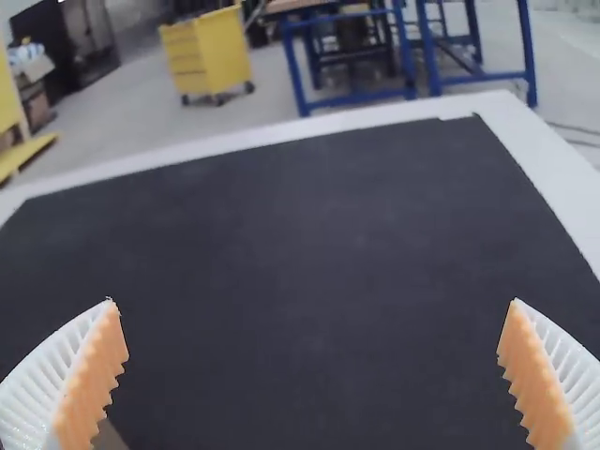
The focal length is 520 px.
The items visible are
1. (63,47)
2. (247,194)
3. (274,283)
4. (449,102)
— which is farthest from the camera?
(63,47)

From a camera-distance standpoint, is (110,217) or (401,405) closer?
(401,405)

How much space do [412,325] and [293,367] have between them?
0.116m

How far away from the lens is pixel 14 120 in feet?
15.111

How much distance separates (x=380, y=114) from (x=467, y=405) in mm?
773

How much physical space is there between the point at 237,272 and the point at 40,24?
6443 millimetres

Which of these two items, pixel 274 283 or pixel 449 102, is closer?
pixel 274 283

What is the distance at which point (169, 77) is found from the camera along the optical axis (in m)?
5.653

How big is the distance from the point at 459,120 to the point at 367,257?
1.565 feet

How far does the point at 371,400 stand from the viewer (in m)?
0.396

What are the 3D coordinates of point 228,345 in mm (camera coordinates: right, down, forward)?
(-77, 107, 492)

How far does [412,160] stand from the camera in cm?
79.6

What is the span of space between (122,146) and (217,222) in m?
3.476

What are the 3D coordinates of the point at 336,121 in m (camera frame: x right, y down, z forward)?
(0.060, -0.238, 1.051)

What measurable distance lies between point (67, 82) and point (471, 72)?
5.268m

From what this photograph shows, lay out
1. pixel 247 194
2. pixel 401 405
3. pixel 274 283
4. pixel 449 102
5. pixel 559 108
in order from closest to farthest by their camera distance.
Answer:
pixel 401 405 < pixel 274 283 < pixel 247 194 < pixel 449 102 < pixel 559 108

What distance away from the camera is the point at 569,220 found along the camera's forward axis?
0.565 meters

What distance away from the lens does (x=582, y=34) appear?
4.716m

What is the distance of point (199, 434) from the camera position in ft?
1.290

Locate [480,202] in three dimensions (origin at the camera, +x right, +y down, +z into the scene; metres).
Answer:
(0.225, -0.043, 0.639)

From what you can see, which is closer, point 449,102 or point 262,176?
point 262,176

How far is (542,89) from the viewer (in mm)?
3451

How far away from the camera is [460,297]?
487 mm
